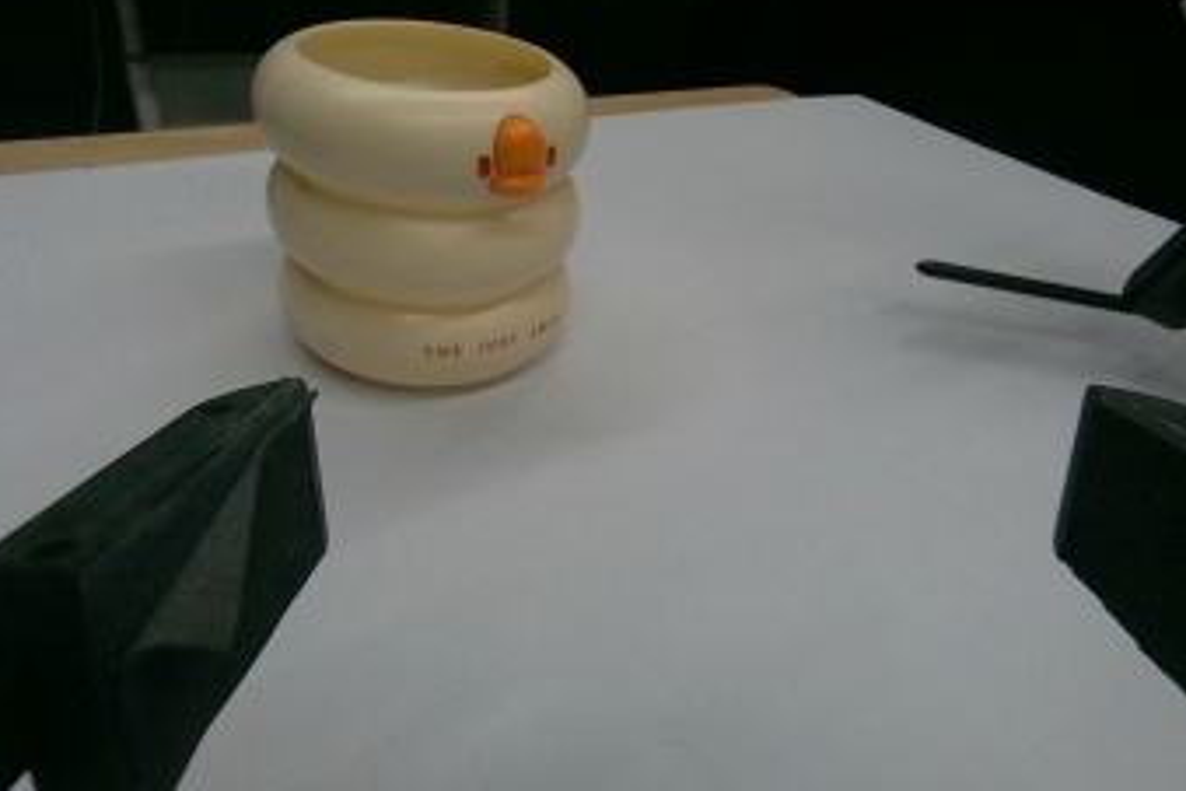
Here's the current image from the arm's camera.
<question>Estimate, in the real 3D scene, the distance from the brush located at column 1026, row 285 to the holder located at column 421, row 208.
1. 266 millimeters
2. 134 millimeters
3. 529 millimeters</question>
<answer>1. 266 millimeters</answer>
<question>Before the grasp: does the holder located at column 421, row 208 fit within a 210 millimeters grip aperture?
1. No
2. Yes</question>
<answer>2. Yes</answer>
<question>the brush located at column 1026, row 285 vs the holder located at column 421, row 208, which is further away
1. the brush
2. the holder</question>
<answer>1. the brush</answer>
